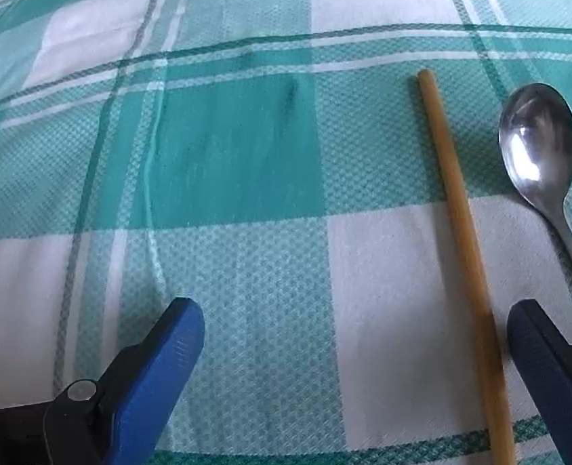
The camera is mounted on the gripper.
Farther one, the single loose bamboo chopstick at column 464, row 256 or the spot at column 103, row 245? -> The spot at column 103, row 245
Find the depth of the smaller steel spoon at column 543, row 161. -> 12.3 centimetres
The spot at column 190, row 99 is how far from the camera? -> 17.5 centimetres
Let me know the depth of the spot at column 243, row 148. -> 15.7 centimetres
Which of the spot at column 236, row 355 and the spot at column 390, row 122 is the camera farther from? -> The spot at column 390, row 122
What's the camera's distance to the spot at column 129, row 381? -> 8.5 centimetres
